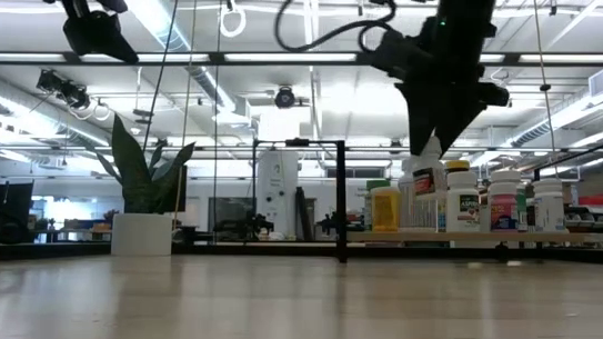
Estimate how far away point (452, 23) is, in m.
0.364
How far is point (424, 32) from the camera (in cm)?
39.2
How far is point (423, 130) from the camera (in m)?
0.384
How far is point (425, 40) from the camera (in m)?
0.394
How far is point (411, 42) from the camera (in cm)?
32.3
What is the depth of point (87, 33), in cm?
41.6
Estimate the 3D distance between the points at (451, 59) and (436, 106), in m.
0.049
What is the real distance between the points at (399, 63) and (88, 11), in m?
0.362
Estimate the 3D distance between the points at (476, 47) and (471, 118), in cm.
7.4
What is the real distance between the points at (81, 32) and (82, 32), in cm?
0.1
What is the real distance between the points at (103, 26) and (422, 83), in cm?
37.3
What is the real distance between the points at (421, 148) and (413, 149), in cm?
1.0
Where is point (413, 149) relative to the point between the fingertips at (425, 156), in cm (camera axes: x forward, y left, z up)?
-1.3, 1.7, 0.6
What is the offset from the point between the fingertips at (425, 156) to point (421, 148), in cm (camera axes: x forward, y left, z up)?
-2.0, 1.1, 0.6
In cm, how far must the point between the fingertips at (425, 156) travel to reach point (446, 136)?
3.3
